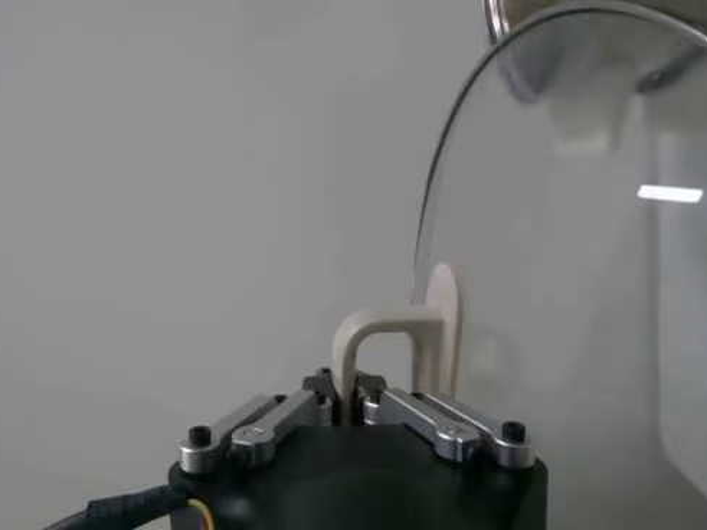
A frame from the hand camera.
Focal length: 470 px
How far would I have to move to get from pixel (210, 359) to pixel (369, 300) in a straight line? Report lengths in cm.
24.8 cm
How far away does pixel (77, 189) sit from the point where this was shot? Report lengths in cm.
64.4 cm
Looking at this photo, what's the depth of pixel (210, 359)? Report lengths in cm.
67.6 cm
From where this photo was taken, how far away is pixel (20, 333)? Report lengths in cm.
68.6 cm
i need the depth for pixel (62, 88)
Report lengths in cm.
62.3 cm
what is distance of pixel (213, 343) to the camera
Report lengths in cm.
67.2 cm
